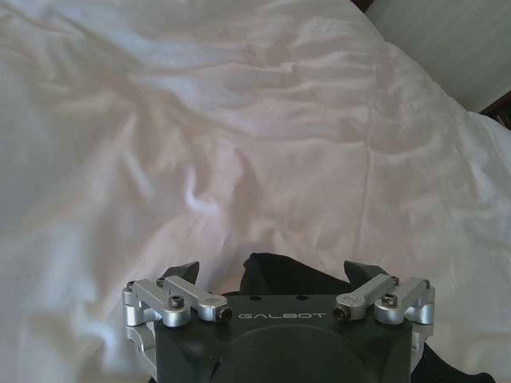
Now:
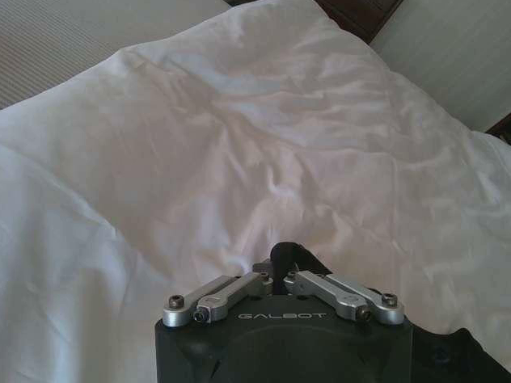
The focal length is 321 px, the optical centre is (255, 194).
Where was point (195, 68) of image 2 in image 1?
[102, 28]
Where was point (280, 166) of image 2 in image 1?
[211, 167]
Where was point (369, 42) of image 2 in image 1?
[366, 8]
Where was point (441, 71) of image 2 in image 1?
[442, 43]
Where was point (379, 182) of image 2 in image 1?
[348, 183]
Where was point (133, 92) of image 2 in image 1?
out of view
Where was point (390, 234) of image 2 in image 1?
[354, 255]
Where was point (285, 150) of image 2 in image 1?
[224, 143]
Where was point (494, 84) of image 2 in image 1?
[496, 59]
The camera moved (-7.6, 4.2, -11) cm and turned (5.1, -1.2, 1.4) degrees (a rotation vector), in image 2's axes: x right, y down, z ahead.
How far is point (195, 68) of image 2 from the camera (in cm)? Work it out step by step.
Same point in image 1: (102, 28)
Lens distortion: small
With the camera's turn undone = (102, 28) rotated by (-5.1, 1.2, -1.4) degrees = (113, 68)
Disparity in x = 113 - 195 = -82 px
Pixels from centre = 113 - 255 = -142 px
Depth = (focal length * move right - pixels from centre * move ahead) / disparity = (321 * (-7.6) - (-142) * (-11)) / (-82) = (-2439.6 - 1562) / (-82) = -4001.6 / (-82) = 48.8 cm
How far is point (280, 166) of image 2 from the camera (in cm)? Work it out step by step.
Same point in image 1: (211, 167)
Lens distortion: small
With the camera's turn undone = (211, 167) rotated by (-5.1, 1.2, -1.4) degrees = (218, 197)
Disparity in x = 218 - 280 = -62 px
Pixels from centre = 218 - 255 = -37 px
Depth = (focal length * move right - pixels from centre * move ahead) / disparity = (321 * (-7.6) - (-37) * (-11)) / (-62) = (-2439.6 - 407) / (-62) = -2846.6 / (-62) = 45.9 cm
